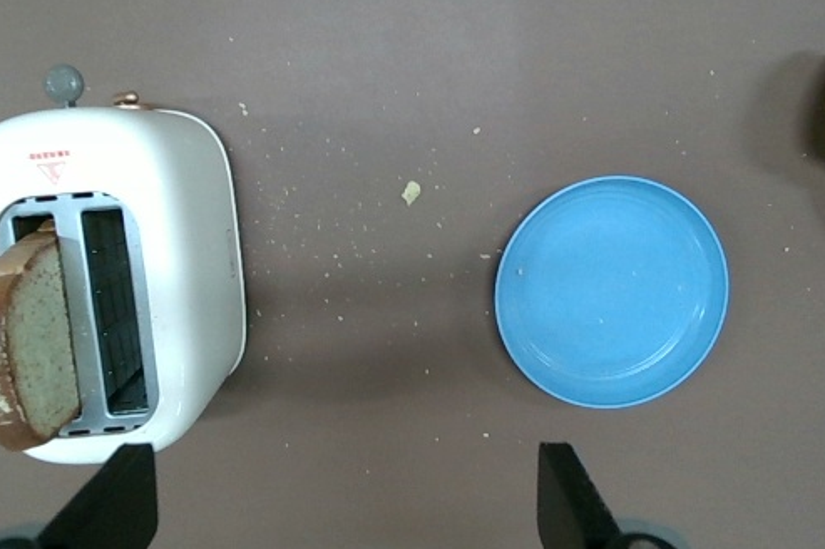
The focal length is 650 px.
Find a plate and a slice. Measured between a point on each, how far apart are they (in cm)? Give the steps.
Plate: at (613, 287), depth ≈ 55.6 cm
Slice: at (19, 337), depth ≈ 33.3 cm
Gap in the image plane ≈ 38.3 cm
Depth gap = 55.6 - 33.3 = 22.3 cm
Straight-line distance = sqrt(gap in the image plane^2 + depth gap^2) = sqrt(38.3^2 + 22.3^2) = 44.3 cm
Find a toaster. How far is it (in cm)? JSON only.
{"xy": [129, 178], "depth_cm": 38.3}
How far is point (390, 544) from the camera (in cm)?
58.1
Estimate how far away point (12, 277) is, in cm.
33.4
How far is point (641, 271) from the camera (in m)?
0.554
